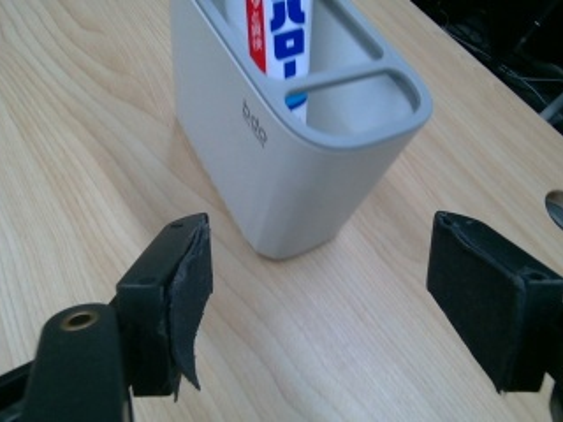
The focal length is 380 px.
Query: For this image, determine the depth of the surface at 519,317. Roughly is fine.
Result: It's about 7 cm away.
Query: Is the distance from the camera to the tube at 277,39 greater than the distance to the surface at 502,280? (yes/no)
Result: yes
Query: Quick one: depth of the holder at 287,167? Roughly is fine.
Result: 16 cm, roughly.
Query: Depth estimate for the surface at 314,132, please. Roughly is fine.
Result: That's 14 cm.
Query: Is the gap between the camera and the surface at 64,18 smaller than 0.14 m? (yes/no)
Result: no
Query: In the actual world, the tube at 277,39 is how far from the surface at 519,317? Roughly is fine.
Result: That's roughly 16 cm.
